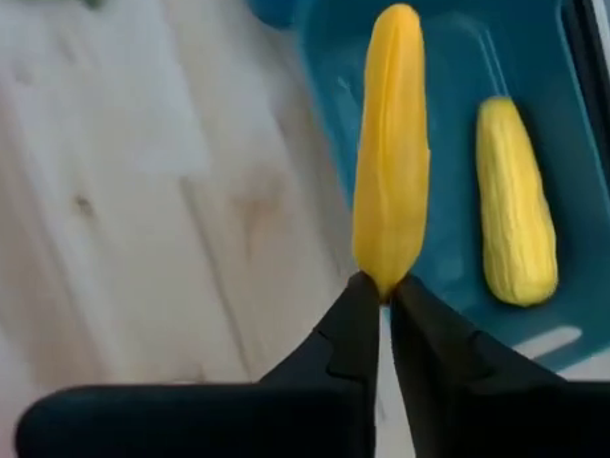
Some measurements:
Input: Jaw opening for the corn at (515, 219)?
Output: roughly 0.036 m
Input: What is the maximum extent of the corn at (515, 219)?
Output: roughly 0.124 m
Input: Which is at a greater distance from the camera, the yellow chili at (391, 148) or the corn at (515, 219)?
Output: the corn
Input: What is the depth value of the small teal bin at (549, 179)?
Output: roughly 0.265 m
